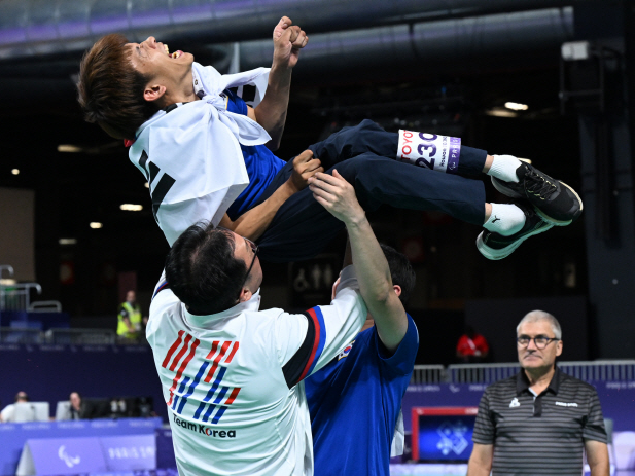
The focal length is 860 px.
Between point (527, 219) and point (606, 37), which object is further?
point (606, 37)

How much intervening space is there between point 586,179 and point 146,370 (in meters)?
9.10

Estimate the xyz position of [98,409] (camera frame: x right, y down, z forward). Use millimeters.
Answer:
(-3027, 2374, 11847)

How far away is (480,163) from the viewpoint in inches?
118

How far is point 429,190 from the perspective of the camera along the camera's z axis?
2.80 meters

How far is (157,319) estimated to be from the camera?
2.63 meters

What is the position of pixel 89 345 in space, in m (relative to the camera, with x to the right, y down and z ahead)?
(-4.24, 2.01, 15.92)

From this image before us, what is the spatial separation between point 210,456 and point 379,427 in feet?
1.84

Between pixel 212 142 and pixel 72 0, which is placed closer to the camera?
pixel 212 142

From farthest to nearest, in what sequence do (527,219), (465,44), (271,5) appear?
(465,44), (271,5), (527,219)

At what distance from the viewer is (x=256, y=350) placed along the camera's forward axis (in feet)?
8.16

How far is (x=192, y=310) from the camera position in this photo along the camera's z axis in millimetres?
2505

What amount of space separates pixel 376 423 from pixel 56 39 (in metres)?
11.9

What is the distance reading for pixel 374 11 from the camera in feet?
38.3

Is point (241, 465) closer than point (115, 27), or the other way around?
point (241, 465)

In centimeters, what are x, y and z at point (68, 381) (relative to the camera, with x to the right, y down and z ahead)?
(-447, 259, 1541)

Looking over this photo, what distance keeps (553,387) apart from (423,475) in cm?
253

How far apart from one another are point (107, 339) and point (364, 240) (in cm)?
1653

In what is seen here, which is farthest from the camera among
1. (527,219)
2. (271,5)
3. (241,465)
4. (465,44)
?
(465,44)

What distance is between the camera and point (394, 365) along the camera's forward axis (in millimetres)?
2801

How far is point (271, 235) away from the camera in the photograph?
2.97 m

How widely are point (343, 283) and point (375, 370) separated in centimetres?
31

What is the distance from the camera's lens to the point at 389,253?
2978 mm
